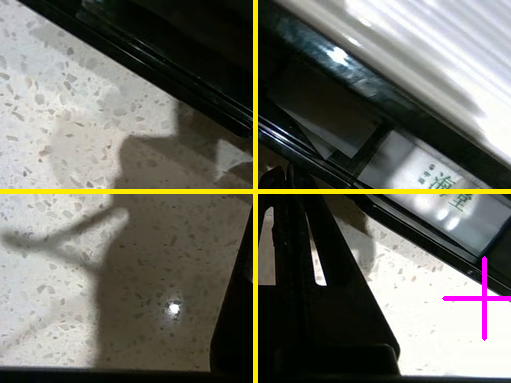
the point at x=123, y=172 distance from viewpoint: 16 cm.
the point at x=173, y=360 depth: 19 cm.
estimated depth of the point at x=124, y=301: 18 cm.
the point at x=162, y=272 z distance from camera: 17 cm.
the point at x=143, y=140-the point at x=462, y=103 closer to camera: The point at x=462, y=103.
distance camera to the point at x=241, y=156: 16 cm.
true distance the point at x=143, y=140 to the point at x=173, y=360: 12 cm.
